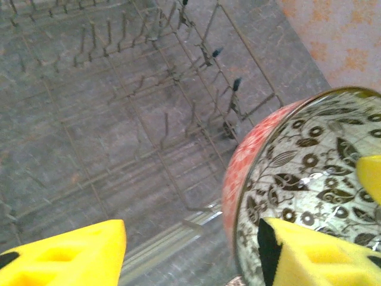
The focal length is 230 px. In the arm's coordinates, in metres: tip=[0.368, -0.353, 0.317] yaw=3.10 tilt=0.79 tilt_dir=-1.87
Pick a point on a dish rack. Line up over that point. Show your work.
Dish rack: at (178, 89)
Going straight down, the gripper lands at: (145, 221)
Error right in the image ~ 0.051 m
Error up in the image ~ 0.239 m
Image right, in the arm's axes = (cos(yaw), sin(yaw)) = (cos(3.10), sin(3.10)) = (-0.999, 0.042)
Image up, in the arm's axes = (-sin(yaw), cos(yaw)) = (-0.042, -0.999)
Move = error right * image right + error up * image up = 0.051 * (-0.999, 0.042) + 0.239 * (-0.042, -0.999) = (-0.061, -0.237) m
New position = tip + move = (0.368, -0.353) + (-0.061, -0.237) = (0.307, -0.590) m
Distance to move = sqrt((-0.061)**2 + (-0.237)**2) = 0.245 m
Already lined up (within 0.02 m)? 0.245 >= 0.02, so no
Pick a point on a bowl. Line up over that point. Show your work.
Bowl: at (298, 173)
Going straight down, the gripper lands at: (145, 221)
Error right in the image ~ 0.090 m
Error up in the image ~ 0.034 m
Image right, in the arm's axes = (cos(yaw), sin(yaw)) = (cos(3.10), sin(3.10)) = (-0.999, 0.042)
Image up, in the arm's axes = (-sin(yaw), cos(yaw)) = (-0.042, -0.999)
Move = error right * image right + error up * image up = 0.090 * (-0.999, 0.042) + 0.034 * (-0.042, -0.999) = (-0.091, -0.030) m
New position = tip + move = (0.368, -0.353) + (-0.091, -0.030) = (0.277, -0.383) m
Distance to move = sqrt((-0.091)**2 + (-0.030)**2) = 0.096 m
Already lined up (within 0.02 m)? 0.096 >= 0.02, so no
